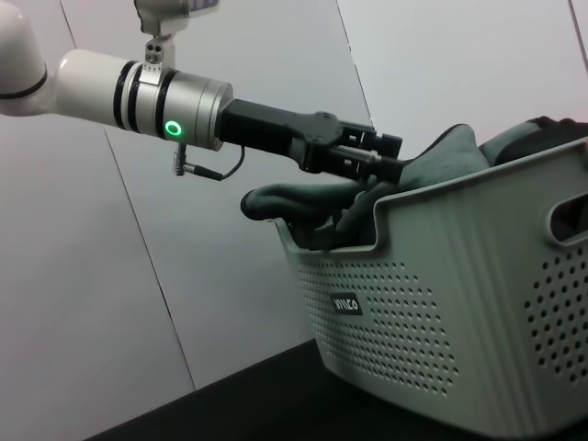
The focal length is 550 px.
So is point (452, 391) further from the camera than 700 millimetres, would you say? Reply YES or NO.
NO
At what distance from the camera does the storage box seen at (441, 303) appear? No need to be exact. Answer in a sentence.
Measured from the camera, the storage box seen at (441, 303) is 407 millimetres away.
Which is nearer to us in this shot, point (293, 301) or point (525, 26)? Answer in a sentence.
Of point (293, 301) and point (525, 26), the shallower in depth is point (525, 26).
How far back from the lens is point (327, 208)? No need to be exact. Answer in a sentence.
The distance from the camera to point (327, 208) is 633 millimetres.
